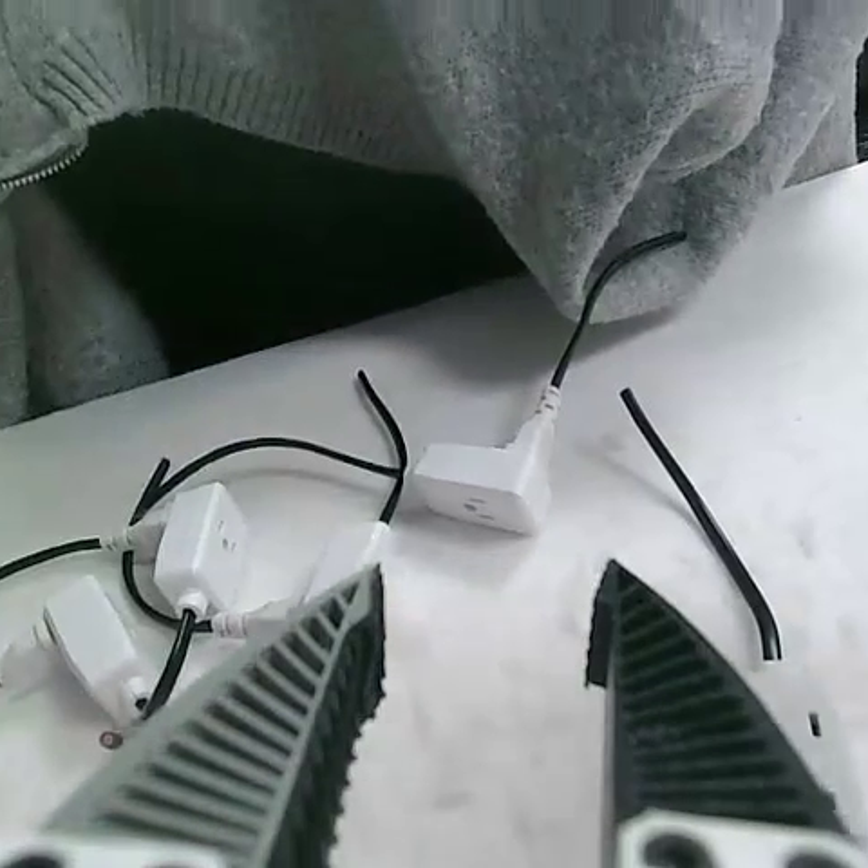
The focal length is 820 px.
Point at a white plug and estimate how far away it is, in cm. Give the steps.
Location: (492, 487)
Edge pixels: (426, 448), (549, 461)
Apparent size = sqrt((549 - 426)^2 + (461 - 448)^2) = 124 px
True size: about 4.2 cm
Distance from the camera = focal length * true size / apparent size = 820 * 4.2 / 124 = 27.8 cm
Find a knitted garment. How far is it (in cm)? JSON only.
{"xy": [604, 127], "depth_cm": 28.0}
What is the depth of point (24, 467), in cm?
33.2
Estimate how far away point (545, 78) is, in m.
0.29
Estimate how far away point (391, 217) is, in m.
0.41
